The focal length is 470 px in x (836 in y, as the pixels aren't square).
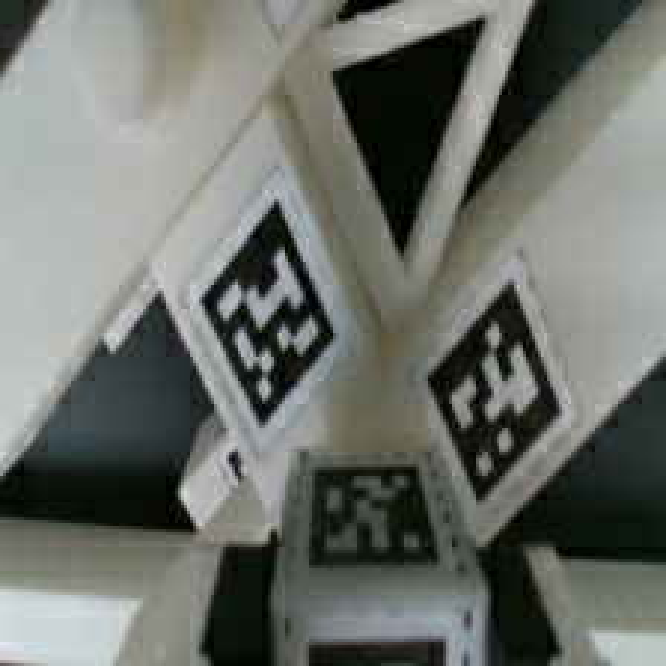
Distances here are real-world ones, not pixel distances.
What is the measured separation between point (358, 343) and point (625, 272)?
54 mm

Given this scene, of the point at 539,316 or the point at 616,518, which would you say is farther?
the point at 616,518

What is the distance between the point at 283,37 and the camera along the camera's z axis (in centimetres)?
8.8

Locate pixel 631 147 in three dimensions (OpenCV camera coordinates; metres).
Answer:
(0.056, -0.019, 0.090)

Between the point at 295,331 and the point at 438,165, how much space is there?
0.04 metres

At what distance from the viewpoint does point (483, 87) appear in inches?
3.86

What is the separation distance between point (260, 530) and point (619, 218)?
0.269 ft

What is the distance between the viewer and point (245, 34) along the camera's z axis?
88 mm

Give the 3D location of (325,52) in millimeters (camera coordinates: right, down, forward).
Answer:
(-2, -32, 97)

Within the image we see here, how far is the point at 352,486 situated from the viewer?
80 mm

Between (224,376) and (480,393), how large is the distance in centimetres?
5.4

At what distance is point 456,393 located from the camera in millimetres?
99

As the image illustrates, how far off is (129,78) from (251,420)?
45 millimetres

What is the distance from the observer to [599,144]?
3.56 inches

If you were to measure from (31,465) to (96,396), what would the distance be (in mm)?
39

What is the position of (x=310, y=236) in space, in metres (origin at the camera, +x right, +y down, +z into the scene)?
(-0.005, -0.010, 0.095)

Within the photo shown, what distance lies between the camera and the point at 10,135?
91mm

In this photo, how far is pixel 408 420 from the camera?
100 millimetres

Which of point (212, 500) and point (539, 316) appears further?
point (212, 500)

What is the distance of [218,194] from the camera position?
9.3cm

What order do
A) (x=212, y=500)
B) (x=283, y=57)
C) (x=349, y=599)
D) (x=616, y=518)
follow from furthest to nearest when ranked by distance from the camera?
(x=616, y=518) → (x=212, y=500) → (x=283, y=57) → (x=349, y=599)

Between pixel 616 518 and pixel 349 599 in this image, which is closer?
pixel 349 599

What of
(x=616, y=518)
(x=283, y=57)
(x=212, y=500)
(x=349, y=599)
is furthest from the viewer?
(x=616, y=518)
